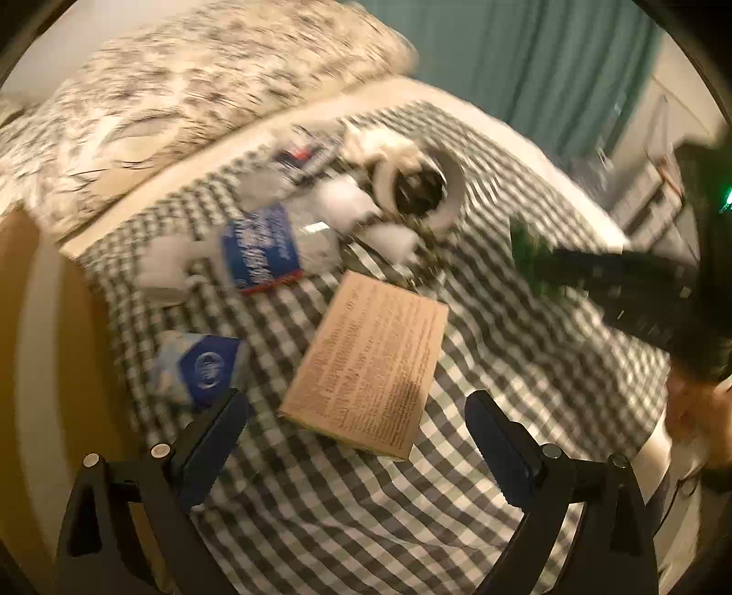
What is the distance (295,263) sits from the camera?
194 mm

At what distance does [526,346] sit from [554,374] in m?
0.04

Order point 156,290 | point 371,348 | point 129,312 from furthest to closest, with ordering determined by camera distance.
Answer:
point 129,312, point 156,290, point 371,348

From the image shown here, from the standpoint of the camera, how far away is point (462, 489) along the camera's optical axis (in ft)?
0.50

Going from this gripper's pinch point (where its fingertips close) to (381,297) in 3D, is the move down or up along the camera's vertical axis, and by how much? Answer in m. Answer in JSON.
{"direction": "up", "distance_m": 0.046}

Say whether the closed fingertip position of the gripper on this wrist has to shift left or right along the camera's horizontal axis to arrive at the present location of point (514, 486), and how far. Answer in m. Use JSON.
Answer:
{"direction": "right", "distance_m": 0.049}

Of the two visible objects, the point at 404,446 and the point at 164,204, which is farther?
the point at 164,204

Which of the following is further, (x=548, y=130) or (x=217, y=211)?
(x=548, y=130)

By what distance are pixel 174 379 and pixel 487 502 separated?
231mm

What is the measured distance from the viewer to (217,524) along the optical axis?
0.13 m

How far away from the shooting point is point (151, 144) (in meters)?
0.26

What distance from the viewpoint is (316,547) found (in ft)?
0.44

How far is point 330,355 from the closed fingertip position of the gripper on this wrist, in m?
0.04

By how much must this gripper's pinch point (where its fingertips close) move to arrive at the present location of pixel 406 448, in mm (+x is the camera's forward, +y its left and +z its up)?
(7, -28, -37)

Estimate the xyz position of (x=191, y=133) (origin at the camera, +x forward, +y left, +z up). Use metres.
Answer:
(0.288, 0.230, 0.254)

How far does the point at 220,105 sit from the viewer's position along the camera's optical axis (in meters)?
0.29

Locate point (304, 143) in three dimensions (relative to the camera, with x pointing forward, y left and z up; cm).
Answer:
(23.8, 4.9, 16.7)

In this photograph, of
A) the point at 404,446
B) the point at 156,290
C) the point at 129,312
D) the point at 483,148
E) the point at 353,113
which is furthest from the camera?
the point at 353,113

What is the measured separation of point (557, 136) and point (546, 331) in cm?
202.4

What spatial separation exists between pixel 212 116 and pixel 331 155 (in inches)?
9.15

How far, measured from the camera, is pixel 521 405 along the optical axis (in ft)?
0.59

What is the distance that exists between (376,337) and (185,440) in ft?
0.40

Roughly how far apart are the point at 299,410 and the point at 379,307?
0.262ft

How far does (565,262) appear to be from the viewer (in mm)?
139

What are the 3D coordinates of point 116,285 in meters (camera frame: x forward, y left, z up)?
(0.214, 0.247, 0.029)

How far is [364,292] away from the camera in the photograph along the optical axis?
182 millimetres
